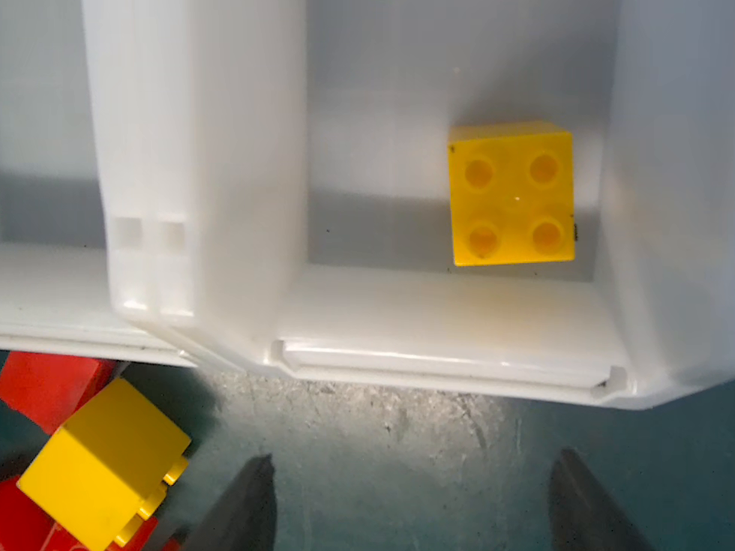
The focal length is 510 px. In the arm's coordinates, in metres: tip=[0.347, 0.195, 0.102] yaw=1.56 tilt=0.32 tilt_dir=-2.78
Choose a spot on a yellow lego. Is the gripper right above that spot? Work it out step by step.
Yellow lego: pixel (511, 193)
Spot straight below the gripper: (415, 362)
Offset right in the picture ≈ 0.025 m
Offset up in the picture ≈ 0.045 m
Picture right, in the arm's axes = (cos(yaw), sin(yaw)) = (cos(1.56), sin(1.56)) = (0.011, 1.000)
Picture up, in the arm's axes = (-sin(yaw), cos(yaw)) = (-1.000, 0.011)
Move = offset right × picture right + offset up × picture up = 0.025 × (0.011, 1.000) + 0.045 × (-1.000, 0.011) = (-0.045, 0.025) m
Goal = tip + move = (0.347, 0.195) + (-0.045, 0.025) = (0.302, 0.220) m
Distance to move = √((-0.045)² + 0.025²) = 0.051 m
Lined up (within 0.02 m)? 0.051 ≥ 0.02, so no
